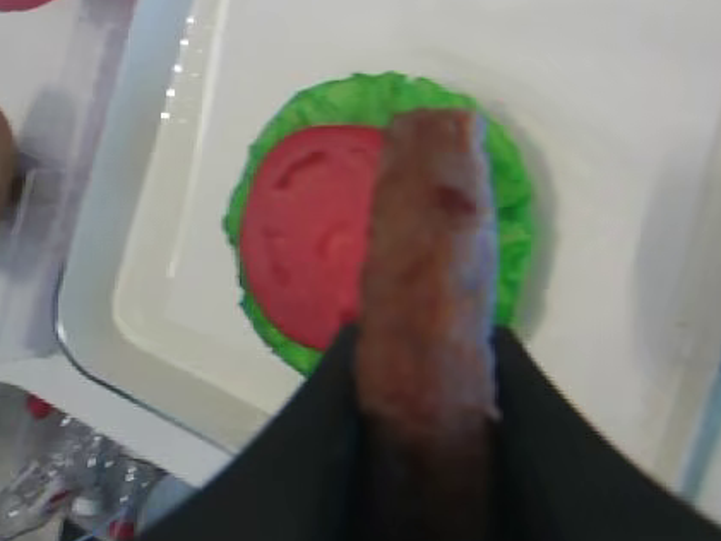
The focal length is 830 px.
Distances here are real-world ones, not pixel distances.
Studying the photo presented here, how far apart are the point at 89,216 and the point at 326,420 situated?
11.65 inches

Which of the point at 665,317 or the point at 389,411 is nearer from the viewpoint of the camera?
the point at 389,411

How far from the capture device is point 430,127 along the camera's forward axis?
0.108m

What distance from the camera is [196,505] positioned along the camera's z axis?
76mm

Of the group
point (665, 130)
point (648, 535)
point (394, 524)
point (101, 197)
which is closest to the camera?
point (648, 535)

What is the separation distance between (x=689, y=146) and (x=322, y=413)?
22.7 centimetres

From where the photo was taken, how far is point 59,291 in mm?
369

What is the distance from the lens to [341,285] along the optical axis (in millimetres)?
304

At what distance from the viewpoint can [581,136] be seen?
293mm

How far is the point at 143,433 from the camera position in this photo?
0.391 metres

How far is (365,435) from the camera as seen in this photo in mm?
95

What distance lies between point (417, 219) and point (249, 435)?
0.271 metres

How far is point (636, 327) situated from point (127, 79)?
22.4cm

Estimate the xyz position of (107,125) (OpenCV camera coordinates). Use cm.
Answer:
(-10.4, -6.0, 35.1)

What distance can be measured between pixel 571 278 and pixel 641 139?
55 mm

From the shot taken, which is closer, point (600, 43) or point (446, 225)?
point (446, 225)

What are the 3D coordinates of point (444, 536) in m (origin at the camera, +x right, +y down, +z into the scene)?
(0.009, 0.029, 0.093)

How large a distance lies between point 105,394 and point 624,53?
0.269m

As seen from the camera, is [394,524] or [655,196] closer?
[394,524]

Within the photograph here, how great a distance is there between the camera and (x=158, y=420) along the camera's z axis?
38.3 centimetres

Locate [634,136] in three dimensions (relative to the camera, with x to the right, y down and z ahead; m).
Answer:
(0.096, -0.047, 0.286)

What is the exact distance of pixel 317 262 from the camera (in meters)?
0.307

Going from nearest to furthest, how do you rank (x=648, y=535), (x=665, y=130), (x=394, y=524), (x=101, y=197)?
1. (x=648, y=535)
2. (x=394, y=524)
3. (x=665, y=130)
4. (x=101, y=197)
